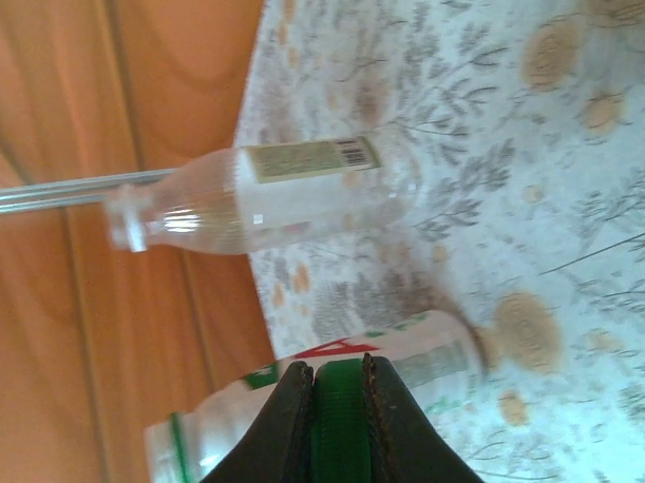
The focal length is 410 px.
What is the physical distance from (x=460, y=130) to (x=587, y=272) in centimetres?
10.7

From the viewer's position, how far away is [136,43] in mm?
575

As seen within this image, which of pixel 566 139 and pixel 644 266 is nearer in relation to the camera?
pixel 644 266

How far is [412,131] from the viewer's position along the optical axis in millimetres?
287

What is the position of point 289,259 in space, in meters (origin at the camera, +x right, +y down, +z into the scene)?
(-0.048, 0.027, 0.605)

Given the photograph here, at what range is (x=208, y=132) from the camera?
819mm

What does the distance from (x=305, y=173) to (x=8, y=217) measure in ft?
2.692

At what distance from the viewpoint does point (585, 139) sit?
0.579ft

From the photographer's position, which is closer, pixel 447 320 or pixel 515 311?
pixel 515 311

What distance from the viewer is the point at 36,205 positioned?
2.710 ft

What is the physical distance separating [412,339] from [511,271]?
7.2cm

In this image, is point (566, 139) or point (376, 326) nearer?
point (566, 139)

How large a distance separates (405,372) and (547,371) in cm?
7.6

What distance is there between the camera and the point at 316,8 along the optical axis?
0.385 meters

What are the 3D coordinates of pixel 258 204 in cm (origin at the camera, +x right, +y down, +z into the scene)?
(-3.8, -2.2, 24.3)

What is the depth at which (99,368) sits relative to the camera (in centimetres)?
76.7

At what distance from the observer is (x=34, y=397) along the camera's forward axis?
28.42 inches
